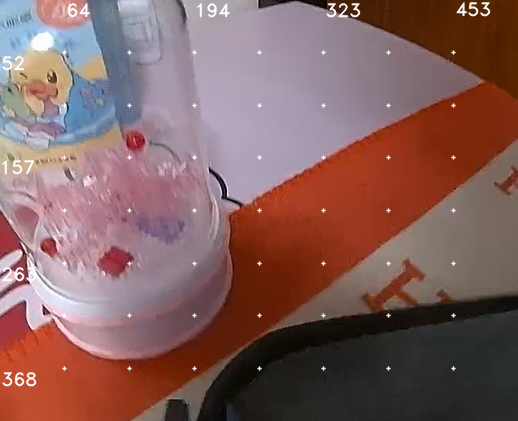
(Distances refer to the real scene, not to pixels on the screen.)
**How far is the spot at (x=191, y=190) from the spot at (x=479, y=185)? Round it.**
24 centimeters

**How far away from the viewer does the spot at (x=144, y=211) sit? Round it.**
17 centimeters

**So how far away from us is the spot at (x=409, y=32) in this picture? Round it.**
173 centimeters

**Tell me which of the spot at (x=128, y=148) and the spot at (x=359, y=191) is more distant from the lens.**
the spot at (x=359, y=191)

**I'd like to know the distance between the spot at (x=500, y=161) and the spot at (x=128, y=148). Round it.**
32 centimeters

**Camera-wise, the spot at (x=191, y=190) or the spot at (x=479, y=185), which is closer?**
the spot at (x=191, y=190)

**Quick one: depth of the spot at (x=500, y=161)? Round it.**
33 centimeters

